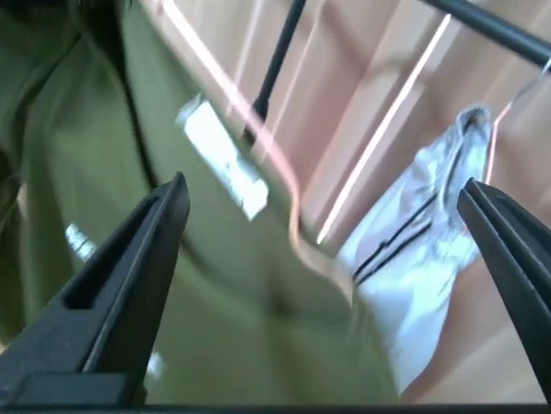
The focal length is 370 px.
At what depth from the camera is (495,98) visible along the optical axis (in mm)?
545

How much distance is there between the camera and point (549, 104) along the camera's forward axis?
1.624 feet

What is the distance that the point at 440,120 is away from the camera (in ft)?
1.99

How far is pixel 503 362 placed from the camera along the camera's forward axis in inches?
26.68

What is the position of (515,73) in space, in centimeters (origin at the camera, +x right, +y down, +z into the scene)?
(34.8, -19.4, 51.7)

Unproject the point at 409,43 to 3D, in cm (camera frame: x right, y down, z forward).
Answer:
(21.5, -26.2, 58.5)

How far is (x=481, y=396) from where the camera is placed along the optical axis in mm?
734

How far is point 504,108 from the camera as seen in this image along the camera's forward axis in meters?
0.54

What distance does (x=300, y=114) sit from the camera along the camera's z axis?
0.79m

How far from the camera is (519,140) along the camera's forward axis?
536 millimetres

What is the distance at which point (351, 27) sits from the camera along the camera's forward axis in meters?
0.63

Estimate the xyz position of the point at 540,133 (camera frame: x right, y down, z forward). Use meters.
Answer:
(0.381, -0.105, 0.512)
